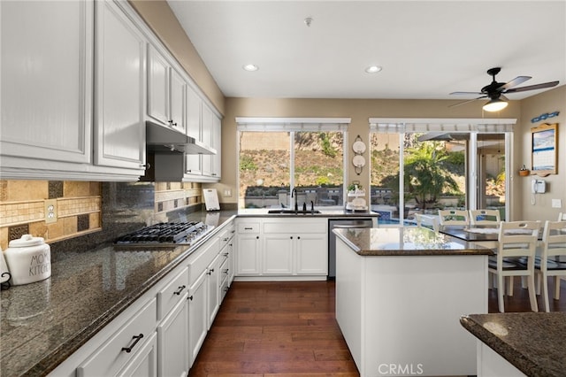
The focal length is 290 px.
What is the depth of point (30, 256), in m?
1.131
